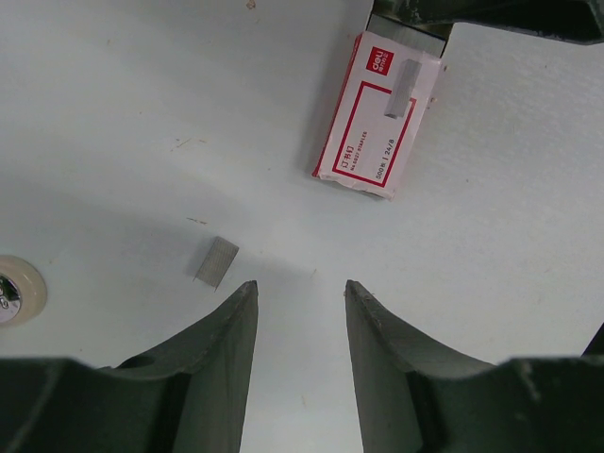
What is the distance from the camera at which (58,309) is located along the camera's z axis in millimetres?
192

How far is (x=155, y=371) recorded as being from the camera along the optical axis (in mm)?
60

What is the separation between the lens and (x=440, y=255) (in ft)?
0.648

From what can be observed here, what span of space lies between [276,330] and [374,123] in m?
0.119

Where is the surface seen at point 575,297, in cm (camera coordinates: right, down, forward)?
(15.5, 3.9, 20.9)

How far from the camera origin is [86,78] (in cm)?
16.5

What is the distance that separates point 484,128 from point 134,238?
0.184m

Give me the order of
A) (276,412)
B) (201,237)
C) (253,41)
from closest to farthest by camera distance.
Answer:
(253,41)
(201,237)
(276,412)

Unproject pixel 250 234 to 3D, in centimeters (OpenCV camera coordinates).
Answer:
(-2.8, 0.3, 18.8)

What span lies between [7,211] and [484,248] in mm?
244

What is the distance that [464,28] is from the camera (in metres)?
0.171

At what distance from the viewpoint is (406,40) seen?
0.162m

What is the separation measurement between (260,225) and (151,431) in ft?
0.456

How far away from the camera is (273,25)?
0.165m

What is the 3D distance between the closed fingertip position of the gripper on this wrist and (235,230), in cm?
5.3

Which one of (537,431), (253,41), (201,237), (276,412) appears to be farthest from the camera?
(276,412)

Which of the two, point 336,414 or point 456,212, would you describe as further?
point 336,414

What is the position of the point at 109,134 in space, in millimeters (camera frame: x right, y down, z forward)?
(-92, -45, 171)

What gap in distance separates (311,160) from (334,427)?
0.521 feet

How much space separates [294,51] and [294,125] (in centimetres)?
3.3

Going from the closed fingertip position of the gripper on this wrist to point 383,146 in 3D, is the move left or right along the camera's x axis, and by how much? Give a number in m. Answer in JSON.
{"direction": "right", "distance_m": 0.038}

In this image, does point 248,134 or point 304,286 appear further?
point 304,286

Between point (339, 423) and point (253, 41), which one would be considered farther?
point (339, 423)

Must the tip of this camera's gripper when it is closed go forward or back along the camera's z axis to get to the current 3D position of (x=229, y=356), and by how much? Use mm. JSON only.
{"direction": "back", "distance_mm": 63}

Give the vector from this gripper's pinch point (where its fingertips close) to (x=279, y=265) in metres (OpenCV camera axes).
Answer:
(-0.011, 0.001, 0.044)

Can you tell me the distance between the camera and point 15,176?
0.571 ft

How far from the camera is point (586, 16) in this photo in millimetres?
108
